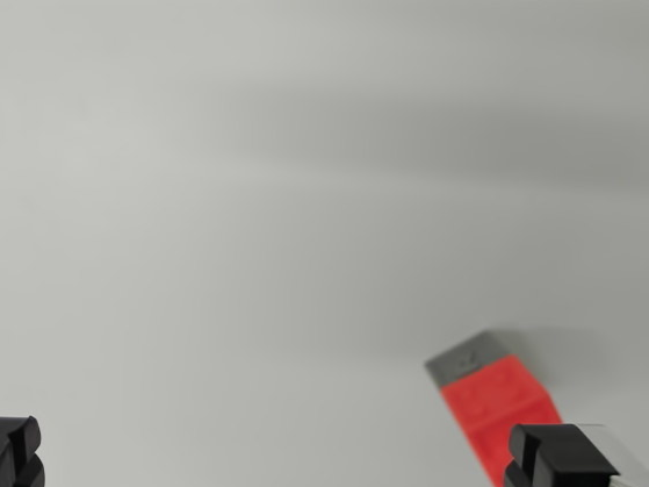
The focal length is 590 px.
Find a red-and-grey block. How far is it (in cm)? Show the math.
Pixel: (492, 395)
Opposite edges: (461, 428), (540, 383)
Apparent span = sqrt((540 - 461)^2 + (428 - 383)^2) = 91 px
Real span: about 5.4 cm
Depth = focal length * real span / apparent span = 590 * 5.4 / 91 = 35.0 cm
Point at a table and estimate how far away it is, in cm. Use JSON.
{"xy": [196, 233], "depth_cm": 43.0}
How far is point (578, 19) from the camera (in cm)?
39.1
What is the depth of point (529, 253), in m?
0.435
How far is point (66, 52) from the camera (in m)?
0.397
